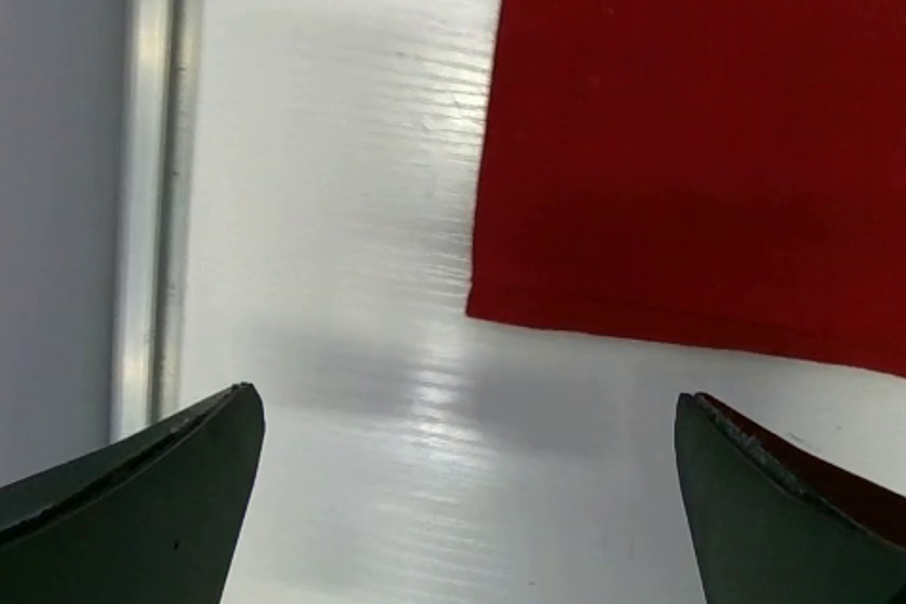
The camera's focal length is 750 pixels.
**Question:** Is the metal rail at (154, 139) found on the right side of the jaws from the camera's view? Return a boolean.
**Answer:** false

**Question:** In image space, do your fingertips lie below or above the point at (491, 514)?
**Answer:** In the image, the fingertips are above the point at (491, 514).

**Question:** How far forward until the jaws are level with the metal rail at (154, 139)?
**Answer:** It's 97 mm.

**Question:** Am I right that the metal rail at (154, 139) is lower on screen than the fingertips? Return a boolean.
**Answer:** False.

